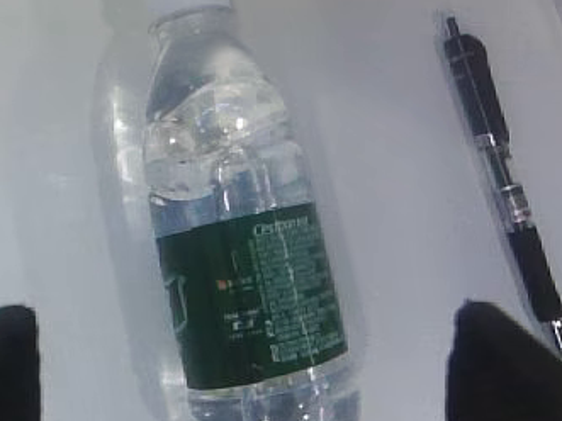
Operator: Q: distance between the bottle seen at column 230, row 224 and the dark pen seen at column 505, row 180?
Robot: 0.133 m
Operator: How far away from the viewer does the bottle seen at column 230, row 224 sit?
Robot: 0.277 m
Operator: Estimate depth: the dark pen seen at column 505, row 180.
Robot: 0.352 m
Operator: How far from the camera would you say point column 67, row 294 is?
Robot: 0.320 m
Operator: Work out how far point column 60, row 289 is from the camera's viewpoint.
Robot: 0.319 m
